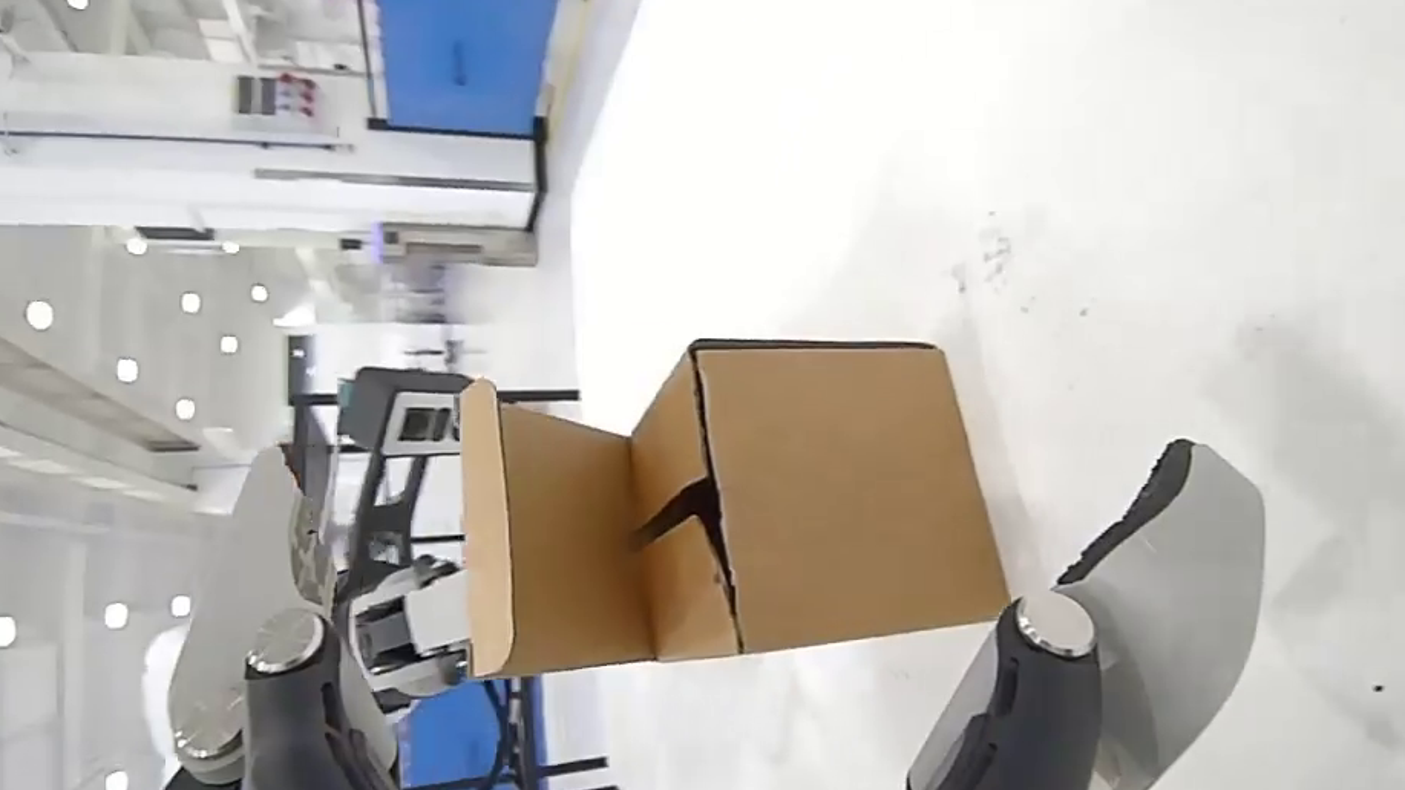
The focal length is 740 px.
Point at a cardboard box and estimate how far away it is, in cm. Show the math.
Pixel: (794, 492)
Opposite edges: (711, 343), (742, 651)
Size in pixels = sqrt((742 - 711)^2 + (651 - 343)^2) = 310 px
Physical size: about 8.1 cm
Distance from the camera = focal length * physical size / size in pixels = 740 * 8.1 / 310 = 19.3 cm
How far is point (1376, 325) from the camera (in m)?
0.114
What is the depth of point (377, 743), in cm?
7.8
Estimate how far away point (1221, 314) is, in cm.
14.1
